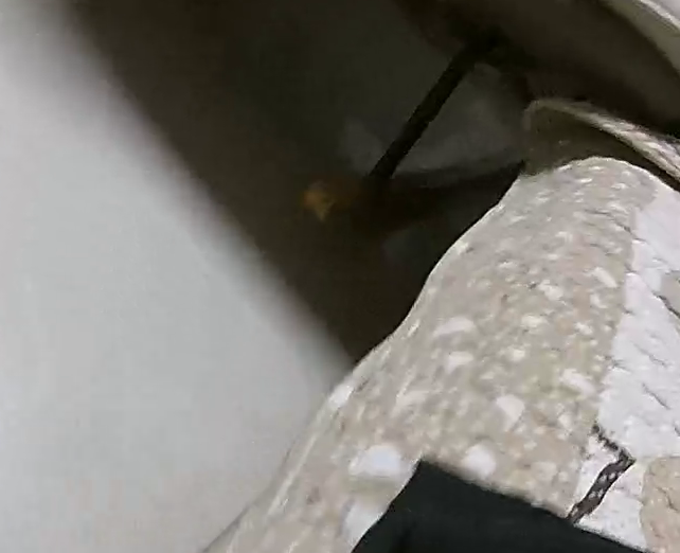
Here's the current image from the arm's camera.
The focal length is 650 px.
- How far does the camera sit from the point at [429, 525]?
- 6.5 in
- Is the point at [496, 396] nearer the camera than the point at [214, 201] is? Return a boolean.
- True
- Is the point at [605, 476] further away from the camera than the point at [7, 27]? Return a boolean.
- False
- The point at [580, 11] — depth?
- 17.3 in
